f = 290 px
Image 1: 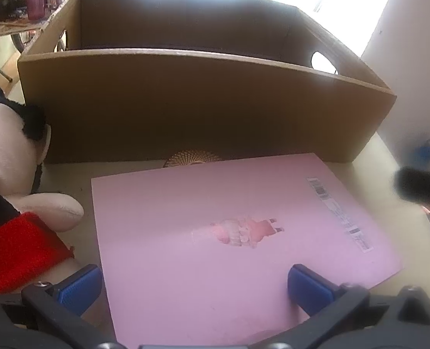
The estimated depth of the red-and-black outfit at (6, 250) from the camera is 12.8 cm.
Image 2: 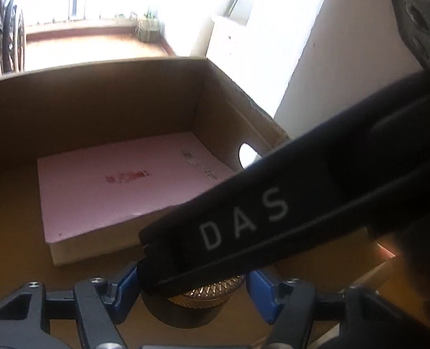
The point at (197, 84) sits 31.9 cm from the camera.
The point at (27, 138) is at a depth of 24.2 cm.
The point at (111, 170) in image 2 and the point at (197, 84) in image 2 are 14.0 cm apart.
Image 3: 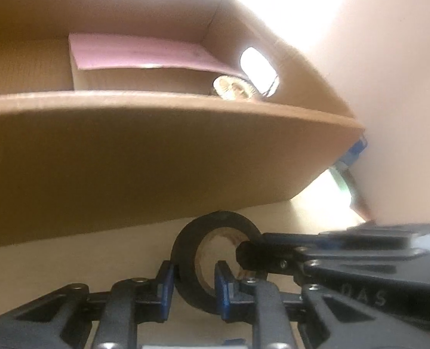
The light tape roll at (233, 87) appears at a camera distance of 30.0 cm.
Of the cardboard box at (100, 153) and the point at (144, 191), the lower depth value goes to the cardboard box at (100, 153).
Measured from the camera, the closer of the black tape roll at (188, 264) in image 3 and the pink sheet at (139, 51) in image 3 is the black tape roll.
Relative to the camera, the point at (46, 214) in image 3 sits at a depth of 14.5 cm.
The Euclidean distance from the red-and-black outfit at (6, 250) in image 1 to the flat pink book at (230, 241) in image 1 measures 13.3 cm.
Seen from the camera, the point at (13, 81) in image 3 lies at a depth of 22.9 cm.
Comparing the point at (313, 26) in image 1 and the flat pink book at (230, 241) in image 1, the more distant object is the point at (313, 26) in image 1.
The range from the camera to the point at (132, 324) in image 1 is 11.4 cm.
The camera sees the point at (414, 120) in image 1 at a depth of 89.5 cm.
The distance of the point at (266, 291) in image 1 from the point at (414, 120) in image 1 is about 109.7 cm.
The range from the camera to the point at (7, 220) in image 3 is 13.2 cm.
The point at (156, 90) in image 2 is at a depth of 29.8 cm.
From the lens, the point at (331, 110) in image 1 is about 27.5 cm away.
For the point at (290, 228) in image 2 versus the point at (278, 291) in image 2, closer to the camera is the point at (290, 228) in image 2.
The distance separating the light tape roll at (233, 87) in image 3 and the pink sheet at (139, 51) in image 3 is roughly 12.6 cm.
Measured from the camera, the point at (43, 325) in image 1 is 6.7 cm away.
